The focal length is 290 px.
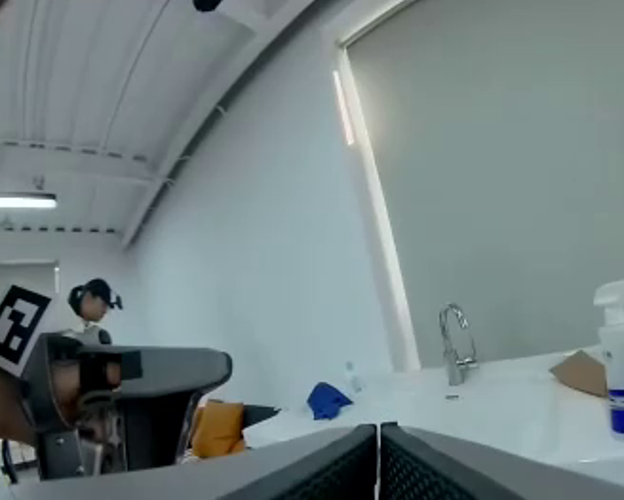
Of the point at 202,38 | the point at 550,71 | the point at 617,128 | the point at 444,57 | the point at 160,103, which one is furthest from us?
the point at 160,103

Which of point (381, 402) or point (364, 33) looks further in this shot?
point (364, 33)

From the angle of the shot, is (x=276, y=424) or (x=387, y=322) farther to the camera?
(x=387, y=322)

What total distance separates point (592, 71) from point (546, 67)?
0.198 metres

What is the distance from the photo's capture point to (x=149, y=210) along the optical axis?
12.391 feet

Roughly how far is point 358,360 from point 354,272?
15.34 inches

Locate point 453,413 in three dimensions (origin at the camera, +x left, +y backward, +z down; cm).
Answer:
(-35.5, -60.4, 43.1)

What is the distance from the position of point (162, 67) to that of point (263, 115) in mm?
1022

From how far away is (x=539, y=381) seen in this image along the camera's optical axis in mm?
584

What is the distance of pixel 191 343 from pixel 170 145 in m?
2.009

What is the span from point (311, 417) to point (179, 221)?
8.171 ft

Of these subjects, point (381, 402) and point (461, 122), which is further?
point (461, 122)

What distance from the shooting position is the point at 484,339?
97.1cm

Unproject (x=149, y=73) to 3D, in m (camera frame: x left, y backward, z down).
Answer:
(1.353, -2.055, -1.406)

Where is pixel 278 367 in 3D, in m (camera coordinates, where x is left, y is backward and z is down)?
(0.210, -1.578, 0.673)

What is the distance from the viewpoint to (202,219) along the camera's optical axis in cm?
241.6

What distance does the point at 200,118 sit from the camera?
2.450m

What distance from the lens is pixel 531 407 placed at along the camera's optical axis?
0.476 metres

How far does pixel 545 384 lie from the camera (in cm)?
55.1

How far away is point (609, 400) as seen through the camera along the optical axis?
0.881 feet

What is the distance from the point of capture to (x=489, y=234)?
99.6cm

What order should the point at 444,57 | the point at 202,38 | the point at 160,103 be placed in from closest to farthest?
the point at 444,57, the point at 202,38, the point at 160,103

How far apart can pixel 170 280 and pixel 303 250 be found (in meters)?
2.088
